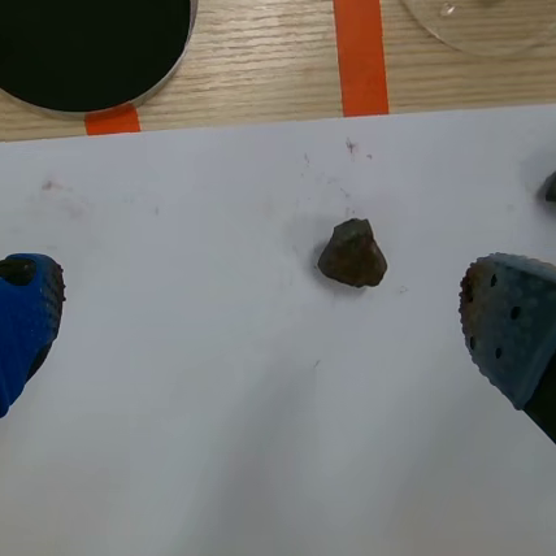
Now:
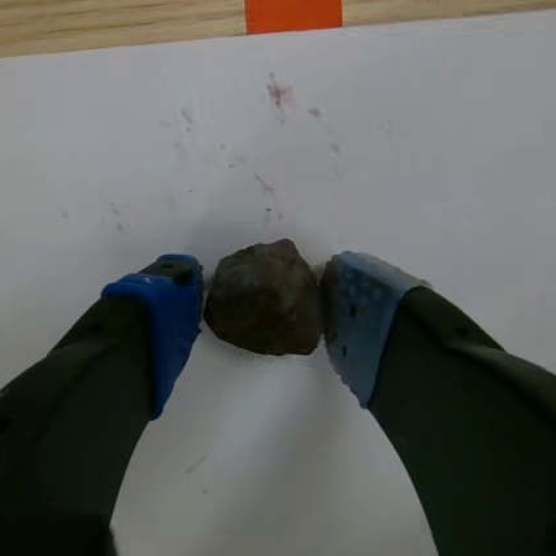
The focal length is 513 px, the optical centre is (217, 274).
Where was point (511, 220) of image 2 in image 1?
[477, 216]
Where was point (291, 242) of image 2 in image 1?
[368, 220]
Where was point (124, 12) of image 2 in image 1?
[282, 106]
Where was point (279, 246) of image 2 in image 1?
[364, 220]
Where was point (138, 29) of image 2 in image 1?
[289, 114]
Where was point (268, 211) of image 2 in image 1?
[347, 208]
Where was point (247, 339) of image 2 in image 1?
[346, 279]
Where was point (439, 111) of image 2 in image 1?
[436, 158]
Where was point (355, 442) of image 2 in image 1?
[404, 349]
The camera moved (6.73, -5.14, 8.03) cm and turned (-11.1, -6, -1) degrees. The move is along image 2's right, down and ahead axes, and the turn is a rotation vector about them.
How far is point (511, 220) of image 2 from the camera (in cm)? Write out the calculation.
Same point in image 1: (477, 216)
Lens distortion: small
Corrected for the turn = (477, 216) rotated by (11.1, 6, 1) degrees = (564, 110)
Shift in y = 110 - 220 = -110 px
Pixels from centre = 110 - 274 = -164 px
Depth = (focal length * move down - pixels from centre * move ahead) / shift = (513 * (-5.14) - (-164) * 8.03) / (-110) = (-2636.82 - (-1316.92)) / (-110) = -1319.9 / (-110) = 12.0 cm
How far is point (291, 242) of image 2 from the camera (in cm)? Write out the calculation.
Same point in image 1: (368, 220)
Lens distortion: small
Corrected for the turn = (368, 220) rotated by (11.1, 6, 1) degrees = (438, 115)
Shift in x = 438 - 291 = 147 px
Pixels from centre = 438 - 217 = 221 px
Depth = (focal length * move right - pixels from centre * move ahead) / shift = (513 * 6.73 - 221 * 8.03) / 147 = (3452.49 - 1774.63) / 147 = 1677.86 / 147 = 11.4 cm
